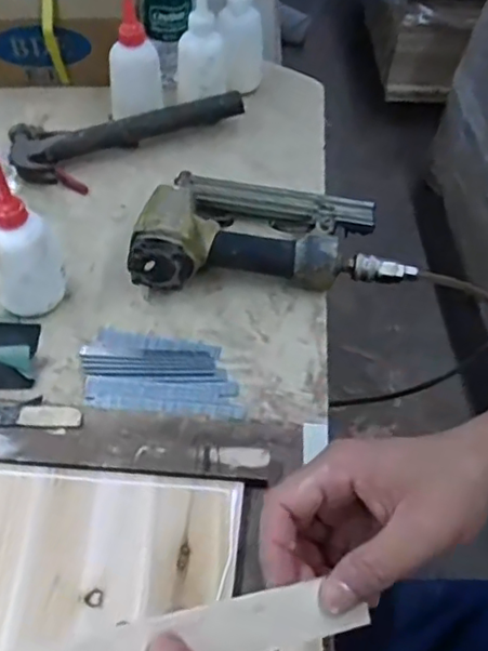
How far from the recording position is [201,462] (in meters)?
0.479

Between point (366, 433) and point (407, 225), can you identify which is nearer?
point (366, 433)

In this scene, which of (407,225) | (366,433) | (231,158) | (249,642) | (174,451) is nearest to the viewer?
(249,642)

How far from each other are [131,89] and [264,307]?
1.079 feet

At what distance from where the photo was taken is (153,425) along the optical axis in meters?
0.515

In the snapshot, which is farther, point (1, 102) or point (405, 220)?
point (405, 220)

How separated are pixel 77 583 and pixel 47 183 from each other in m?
0.448

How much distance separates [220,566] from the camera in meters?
0.439

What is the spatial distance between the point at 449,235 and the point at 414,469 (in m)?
1.300

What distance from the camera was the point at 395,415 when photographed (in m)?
1.346

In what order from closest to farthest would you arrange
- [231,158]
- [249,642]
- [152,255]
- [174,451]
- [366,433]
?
[249,642], [174,451], [152,255], [231,158], [366,433]

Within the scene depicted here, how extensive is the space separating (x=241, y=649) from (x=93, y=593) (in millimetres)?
157

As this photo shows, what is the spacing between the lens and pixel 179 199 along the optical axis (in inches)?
23.70

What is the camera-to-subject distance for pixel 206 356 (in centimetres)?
57.1

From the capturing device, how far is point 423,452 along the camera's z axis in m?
0.355

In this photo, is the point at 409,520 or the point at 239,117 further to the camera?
the point at 239,117

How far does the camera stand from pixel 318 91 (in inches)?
32.25

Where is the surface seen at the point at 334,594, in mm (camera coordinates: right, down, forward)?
(46, 138, 324)

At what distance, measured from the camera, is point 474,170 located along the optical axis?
1.449 m

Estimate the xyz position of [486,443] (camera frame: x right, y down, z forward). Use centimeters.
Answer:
(13.4, 6.7, 36.7)

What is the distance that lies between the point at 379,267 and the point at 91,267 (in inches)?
10.96

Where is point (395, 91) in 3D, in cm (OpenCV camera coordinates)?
(42.0, -65.5, 188.6)
